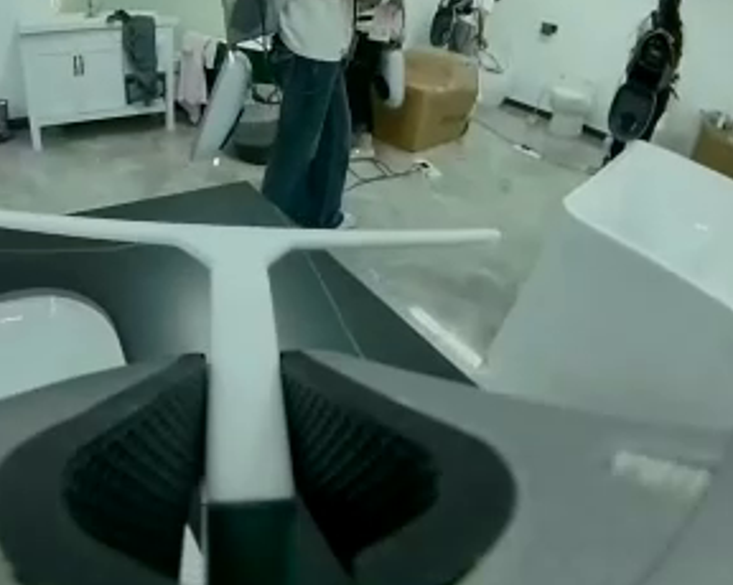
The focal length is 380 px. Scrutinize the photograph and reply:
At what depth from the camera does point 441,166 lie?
2443 millimetres

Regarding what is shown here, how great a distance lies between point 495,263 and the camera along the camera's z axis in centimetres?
174.9

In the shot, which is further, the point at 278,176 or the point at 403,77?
the point at 403,77

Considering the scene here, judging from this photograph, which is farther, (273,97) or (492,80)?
(492,80)

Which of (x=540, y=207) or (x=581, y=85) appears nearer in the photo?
(x=540, y=207)

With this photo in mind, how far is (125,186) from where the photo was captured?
1.533 metres

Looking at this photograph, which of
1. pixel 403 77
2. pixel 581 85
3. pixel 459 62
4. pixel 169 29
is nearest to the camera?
pixel 169 29

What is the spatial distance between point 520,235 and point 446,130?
113.8 cm

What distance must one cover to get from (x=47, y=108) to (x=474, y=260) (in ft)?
7.778

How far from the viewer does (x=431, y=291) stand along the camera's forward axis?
5.003 feet

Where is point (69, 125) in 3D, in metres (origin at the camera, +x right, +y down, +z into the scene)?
(-1.932, -1.014, 1.848)

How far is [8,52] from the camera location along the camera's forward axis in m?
1.328

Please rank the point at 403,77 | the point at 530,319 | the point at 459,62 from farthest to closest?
the point at 459,62
the point at 403,77
the point at 530,319

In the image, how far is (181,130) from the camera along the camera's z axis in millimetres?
2127

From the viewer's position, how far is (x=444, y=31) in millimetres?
3338

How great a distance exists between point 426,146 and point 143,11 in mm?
2245

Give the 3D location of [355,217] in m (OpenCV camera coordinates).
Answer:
(-0.045, -0.337, 1.783)

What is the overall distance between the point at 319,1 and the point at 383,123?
1749 millimetres

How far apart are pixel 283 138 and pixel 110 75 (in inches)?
57.71

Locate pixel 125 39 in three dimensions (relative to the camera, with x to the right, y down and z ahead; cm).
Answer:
(-129.0, -137.6, 151.3)

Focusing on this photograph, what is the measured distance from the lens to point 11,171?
1353mm

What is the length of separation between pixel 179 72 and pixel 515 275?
227.5 centimetres

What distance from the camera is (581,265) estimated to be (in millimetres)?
970
